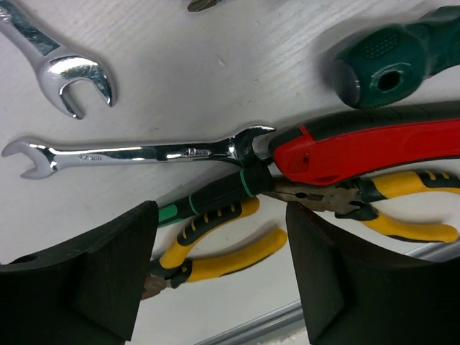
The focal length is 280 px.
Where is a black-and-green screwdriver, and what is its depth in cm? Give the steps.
Position in the image: (216, 199)
Opposite edges: (209, 183), (218, 208)
Apparent span = √((218 − 209)² + (208 − 183)²) = 27 px
True span ≈ 1.5 cm
Distance from the camera = focal length × true span ÷ apparent span = 280 × 1.5 ÷ 27 = 15.6 cm
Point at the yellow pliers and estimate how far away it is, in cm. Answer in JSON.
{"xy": [233, 261], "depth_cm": 19.9}
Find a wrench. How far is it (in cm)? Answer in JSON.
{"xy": [137, 152], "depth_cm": 15.3}
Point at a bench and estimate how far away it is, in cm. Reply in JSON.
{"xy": [180, 43], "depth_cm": 12.7}
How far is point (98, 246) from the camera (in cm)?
8.8
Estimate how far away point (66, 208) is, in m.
0.172
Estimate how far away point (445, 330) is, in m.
0.043
